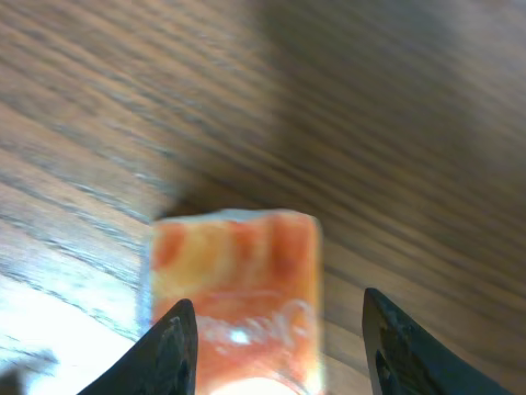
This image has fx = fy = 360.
Input: The orange packet sideways from the fingers: how far, in centimeters?
Output: Left 1.1 cm.
Input: Tell me whether the orange packet is above or below the gripper axis in the wrist view, and how far. I need it in centimeters.
Output: Up 0.6 cm.
Input: After a 3.5 cm push forward along its pointing axis, is the end effector still shy of the orange packet? True or false?
Output: False.
